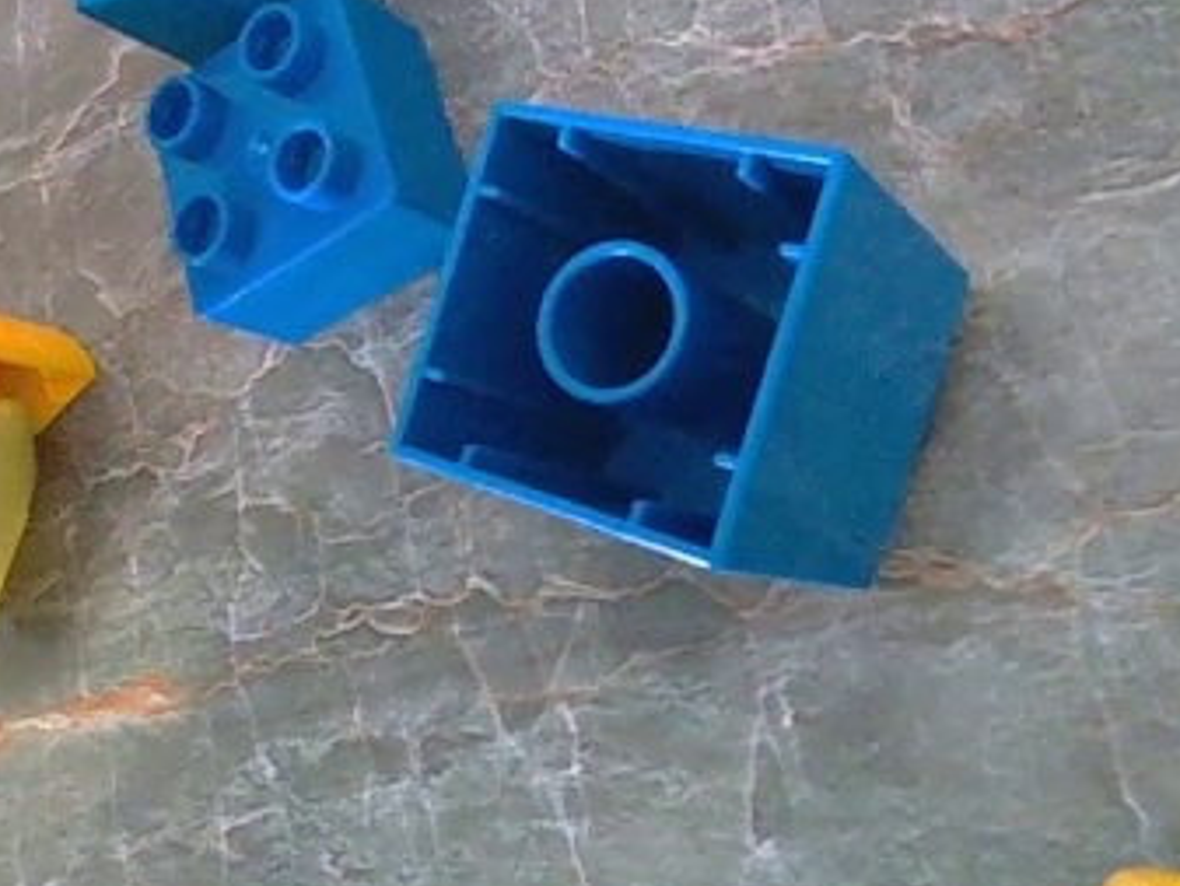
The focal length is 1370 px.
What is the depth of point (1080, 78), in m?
0.129
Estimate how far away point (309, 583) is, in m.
0.174
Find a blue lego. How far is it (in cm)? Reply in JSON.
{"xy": [691, 327], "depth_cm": 10.5}
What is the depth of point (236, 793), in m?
0.176
